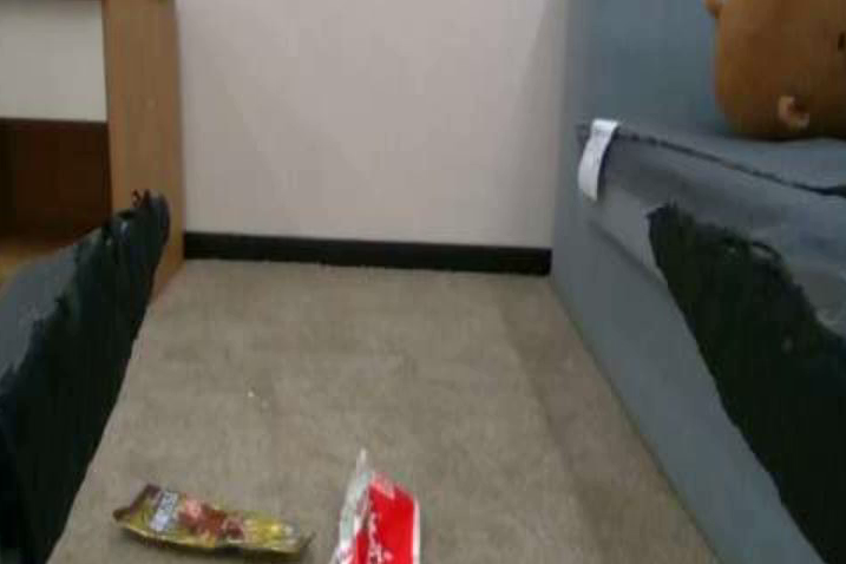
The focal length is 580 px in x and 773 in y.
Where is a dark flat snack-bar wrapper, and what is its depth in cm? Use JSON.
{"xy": [210, 519], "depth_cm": 62.6}
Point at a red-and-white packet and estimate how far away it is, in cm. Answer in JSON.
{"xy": [376, 530], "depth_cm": 59.9}
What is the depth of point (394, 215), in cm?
129.2
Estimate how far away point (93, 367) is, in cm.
9.3
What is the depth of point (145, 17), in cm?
105.9
